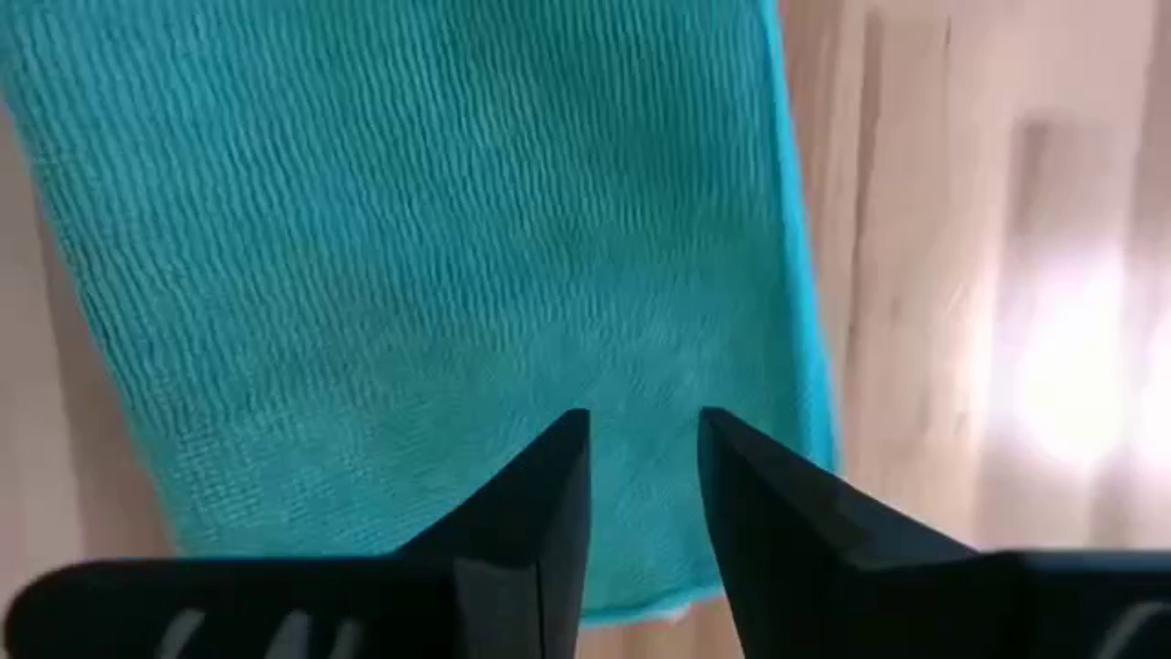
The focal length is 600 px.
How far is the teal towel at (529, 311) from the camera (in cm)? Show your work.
Physical span ≈ 15.9 cm
Edges: (86, 311), (815, 311)
Apparent span = 815 - 86 = 729 px
Depth = focal length × physical span / apparent span = 600 × 15.9 / 729 = 13.1 cm
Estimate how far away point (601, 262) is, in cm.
13.7
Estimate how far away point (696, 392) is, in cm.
14.6
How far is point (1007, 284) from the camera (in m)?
0.164
